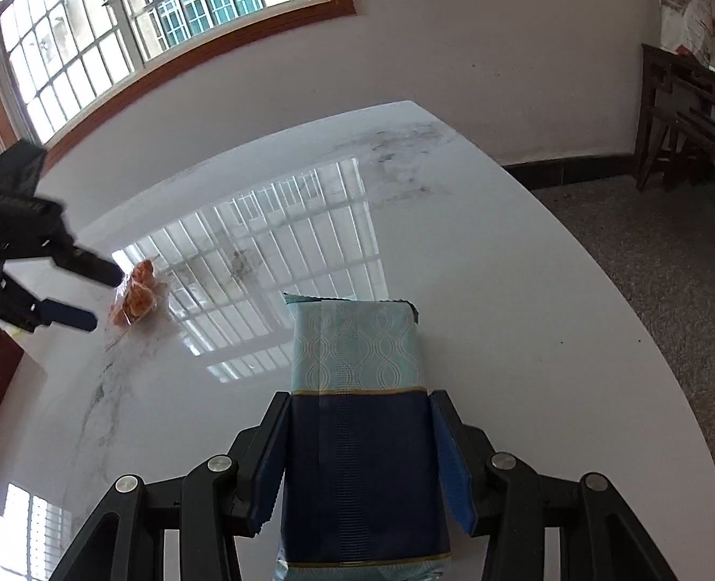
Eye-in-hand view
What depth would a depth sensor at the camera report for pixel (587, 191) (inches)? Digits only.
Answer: 49.9
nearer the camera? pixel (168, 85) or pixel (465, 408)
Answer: pixel (465, 408)
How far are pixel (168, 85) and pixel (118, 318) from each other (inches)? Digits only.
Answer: 41.9
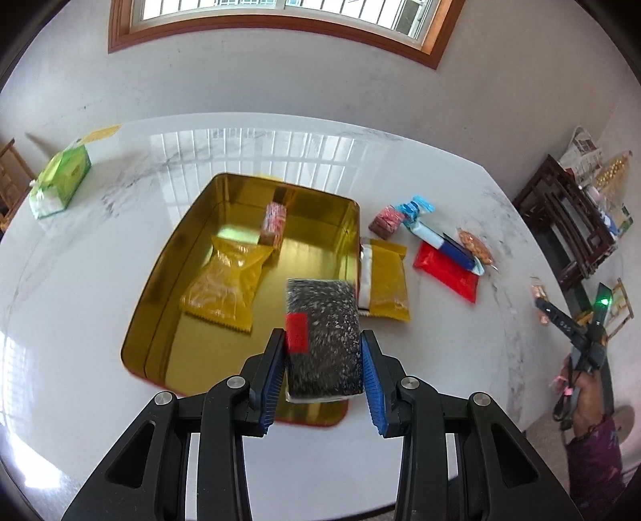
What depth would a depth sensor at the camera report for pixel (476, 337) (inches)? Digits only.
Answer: 10.7
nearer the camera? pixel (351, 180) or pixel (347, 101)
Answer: pixel (351, 180)
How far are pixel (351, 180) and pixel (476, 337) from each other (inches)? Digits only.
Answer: 12.2
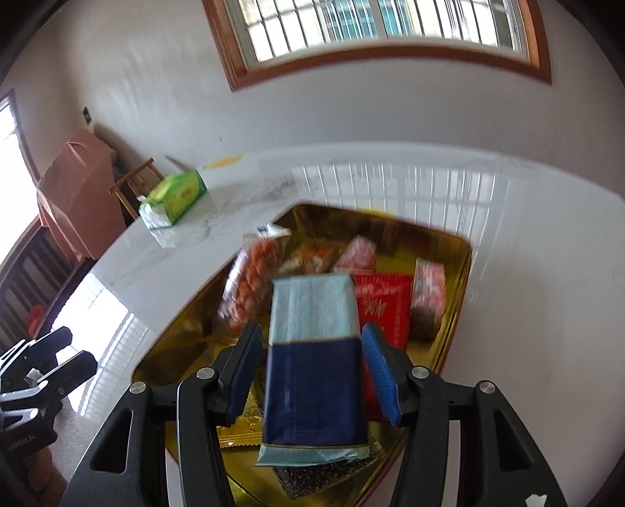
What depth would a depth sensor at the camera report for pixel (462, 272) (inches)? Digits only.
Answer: 6.2
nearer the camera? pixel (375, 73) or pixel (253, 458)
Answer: pixel (253, 458)
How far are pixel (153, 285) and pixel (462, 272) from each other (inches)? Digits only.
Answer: 14.7
